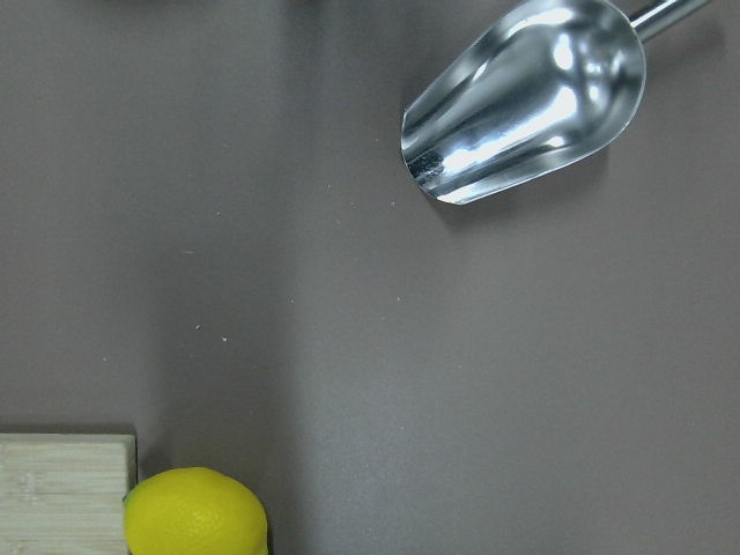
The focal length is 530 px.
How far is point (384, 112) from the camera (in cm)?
34.9
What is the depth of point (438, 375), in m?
0.356
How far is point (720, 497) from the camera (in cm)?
36.5
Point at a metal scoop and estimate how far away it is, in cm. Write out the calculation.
Pixel: (520, 97)
Opposite edges: (496, 22), (610, 144)
Apparent span = √((610 − 496)² + (144 − 22)²) = 167 px
Real span ≈ 9.9 cm
Depth = focal length × real span ÷ apparent span = 530 × 9.9 ÷ 167 = 31.4 cm
